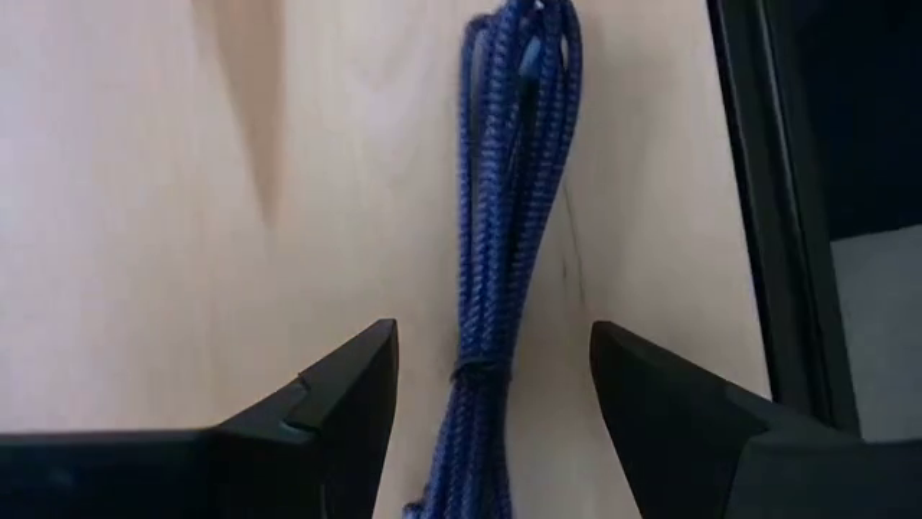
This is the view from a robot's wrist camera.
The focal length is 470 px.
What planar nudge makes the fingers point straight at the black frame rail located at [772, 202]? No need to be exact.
Roughly 7 centimeters to the right and 3 centimeters up.
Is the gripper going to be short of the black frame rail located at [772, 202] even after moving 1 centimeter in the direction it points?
Yes.
